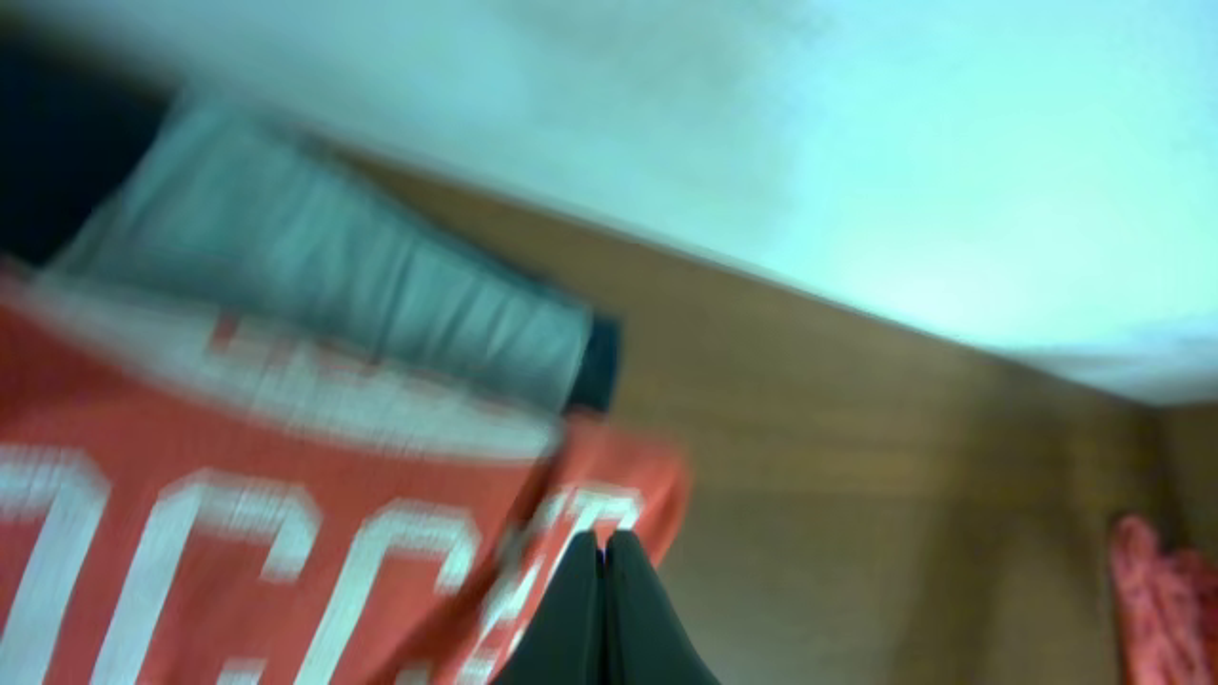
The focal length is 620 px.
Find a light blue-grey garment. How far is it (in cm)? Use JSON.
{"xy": [242, 227], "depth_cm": 16.6}
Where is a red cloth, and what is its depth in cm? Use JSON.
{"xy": [290, 520], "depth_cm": 13.8}
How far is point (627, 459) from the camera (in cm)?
20.4
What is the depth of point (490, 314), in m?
0.217
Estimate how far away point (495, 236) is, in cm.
32.6
